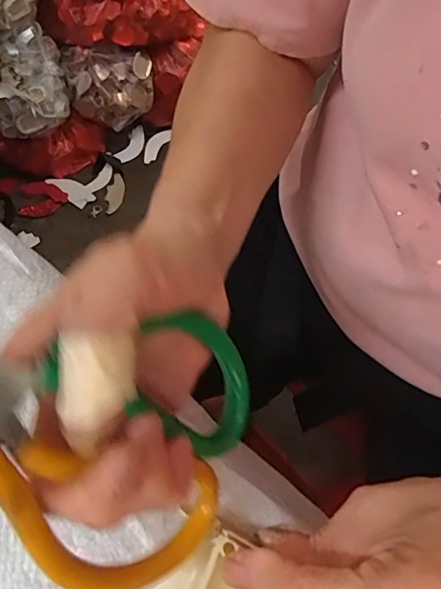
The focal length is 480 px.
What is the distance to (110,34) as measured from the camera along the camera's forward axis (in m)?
0.932

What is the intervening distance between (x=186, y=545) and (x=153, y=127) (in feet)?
3.595

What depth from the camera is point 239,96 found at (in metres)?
0.248

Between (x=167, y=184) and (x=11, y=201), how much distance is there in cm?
93.2

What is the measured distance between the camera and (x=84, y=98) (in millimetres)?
961

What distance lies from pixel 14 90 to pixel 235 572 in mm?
933

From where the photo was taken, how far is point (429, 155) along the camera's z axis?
20.8 cm

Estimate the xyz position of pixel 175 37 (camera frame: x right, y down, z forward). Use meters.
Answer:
(-0.108, -0.585, 1.009)

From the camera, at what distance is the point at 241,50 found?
0.254 metres

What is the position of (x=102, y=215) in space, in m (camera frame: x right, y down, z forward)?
(-0.280, -0.191, 1.056)

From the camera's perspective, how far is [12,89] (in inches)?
33.76

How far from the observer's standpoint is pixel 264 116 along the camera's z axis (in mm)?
256

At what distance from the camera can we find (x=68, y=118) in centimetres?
99.3

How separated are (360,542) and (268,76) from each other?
22.0cm

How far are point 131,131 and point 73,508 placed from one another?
109.7 centimetres

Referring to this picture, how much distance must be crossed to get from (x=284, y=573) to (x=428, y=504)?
5.8 centimetres

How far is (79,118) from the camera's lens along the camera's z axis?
102.9 cm

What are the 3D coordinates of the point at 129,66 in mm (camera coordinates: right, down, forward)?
(-205, -505, 972)
